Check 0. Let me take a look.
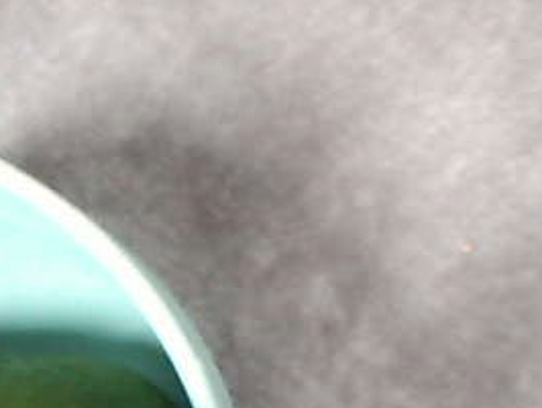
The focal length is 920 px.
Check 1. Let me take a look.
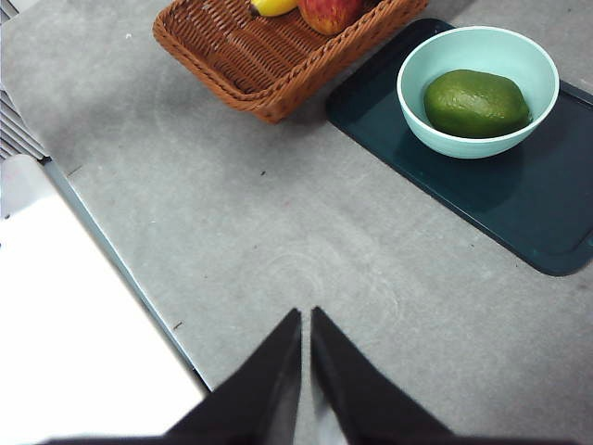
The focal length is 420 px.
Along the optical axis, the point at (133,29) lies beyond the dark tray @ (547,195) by 20.9 centimeters.
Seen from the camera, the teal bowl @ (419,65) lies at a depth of 36.6 centimeters.
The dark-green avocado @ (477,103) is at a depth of 33.2 centimeters.
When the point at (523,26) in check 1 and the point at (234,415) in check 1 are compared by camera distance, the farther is the point at (523,26) in check 1.
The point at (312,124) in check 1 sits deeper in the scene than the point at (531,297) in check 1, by 11.1 centimeters.
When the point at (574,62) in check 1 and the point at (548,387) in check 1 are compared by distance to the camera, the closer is the point at (548,387) in check 1.
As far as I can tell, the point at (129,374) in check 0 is 15.8 centimeters from the camera.
